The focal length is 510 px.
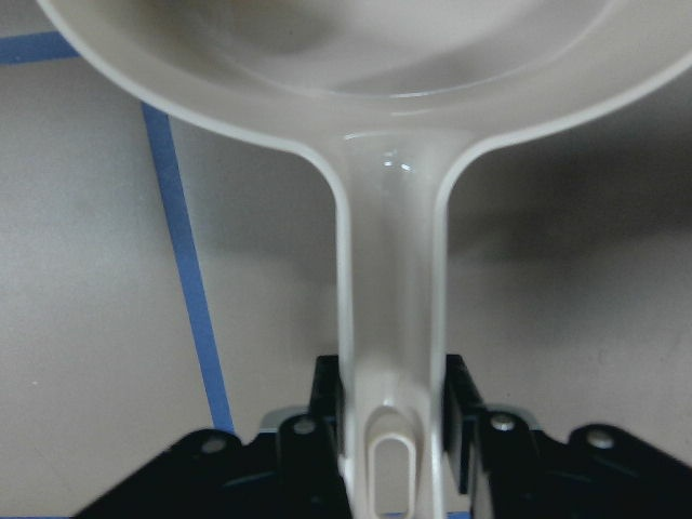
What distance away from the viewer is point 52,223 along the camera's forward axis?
0.710ft

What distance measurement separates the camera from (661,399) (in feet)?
0.75

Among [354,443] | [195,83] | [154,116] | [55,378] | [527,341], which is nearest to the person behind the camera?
[354,443]

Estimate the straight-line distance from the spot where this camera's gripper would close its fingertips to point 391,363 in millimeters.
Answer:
5

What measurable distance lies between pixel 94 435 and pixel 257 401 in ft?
0.29

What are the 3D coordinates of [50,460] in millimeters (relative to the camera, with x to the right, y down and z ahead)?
(-158, 105, 261)

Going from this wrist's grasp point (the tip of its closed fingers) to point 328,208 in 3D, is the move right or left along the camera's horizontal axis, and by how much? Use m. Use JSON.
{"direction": "left", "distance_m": 0.022}

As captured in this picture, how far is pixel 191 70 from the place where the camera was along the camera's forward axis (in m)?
0.18

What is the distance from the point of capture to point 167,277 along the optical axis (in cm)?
22.2

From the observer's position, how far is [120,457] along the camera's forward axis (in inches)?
10.17

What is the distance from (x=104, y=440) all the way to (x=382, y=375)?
0.17 meters

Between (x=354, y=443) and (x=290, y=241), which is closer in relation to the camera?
(x=354, y=443)

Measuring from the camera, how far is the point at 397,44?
0.601 ft

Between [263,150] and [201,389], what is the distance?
11.9cm

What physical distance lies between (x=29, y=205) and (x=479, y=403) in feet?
0.66

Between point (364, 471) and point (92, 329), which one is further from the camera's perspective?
point (92, 329)

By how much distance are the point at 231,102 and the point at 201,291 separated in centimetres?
8.9

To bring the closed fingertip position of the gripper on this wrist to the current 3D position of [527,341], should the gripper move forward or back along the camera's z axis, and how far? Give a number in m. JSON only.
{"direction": "forward", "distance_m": 0.064}

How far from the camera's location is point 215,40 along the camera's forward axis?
18.3 cm

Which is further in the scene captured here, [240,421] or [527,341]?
[240,421]

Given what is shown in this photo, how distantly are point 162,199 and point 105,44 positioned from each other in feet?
0.25

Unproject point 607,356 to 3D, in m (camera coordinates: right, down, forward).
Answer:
(0.112, 0.043, 0.223)

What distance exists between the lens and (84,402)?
248 millimetres

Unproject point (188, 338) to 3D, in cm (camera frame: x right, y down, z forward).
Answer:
(-7.6, 3.7, 23.2)

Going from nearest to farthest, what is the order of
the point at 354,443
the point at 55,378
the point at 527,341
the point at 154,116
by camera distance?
the point at 354,443
the point at 154,116
the point at 527,341
the point at 55,378

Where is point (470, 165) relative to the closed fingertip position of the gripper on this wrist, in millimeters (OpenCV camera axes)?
(34, -75, 39)

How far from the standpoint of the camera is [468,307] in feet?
0.72
